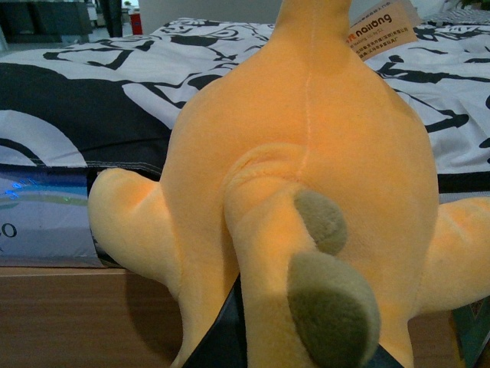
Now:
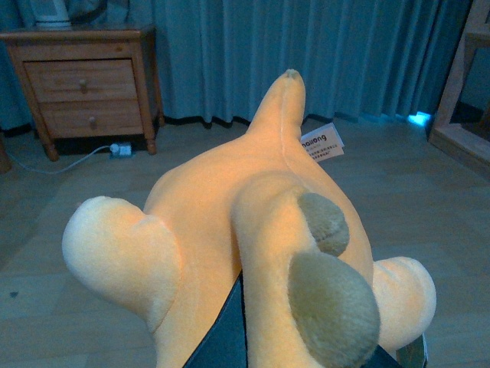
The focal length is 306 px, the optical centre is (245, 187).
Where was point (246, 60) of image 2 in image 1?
hidden
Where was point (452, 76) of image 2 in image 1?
hidden
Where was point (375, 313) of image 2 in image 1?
on the gripper
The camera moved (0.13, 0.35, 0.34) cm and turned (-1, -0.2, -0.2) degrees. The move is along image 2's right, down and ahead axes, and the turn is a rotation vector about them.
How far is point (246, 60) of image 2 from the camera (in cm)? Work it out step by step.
Match in image 1: hidden, so can't triangulate
Estimated depth ≈ 150.2 cm
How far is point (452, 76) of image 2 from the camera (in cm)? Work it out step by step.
Match in image 1: hidden, so can't triangulate
Estimated depth ≈ 136.0 cm
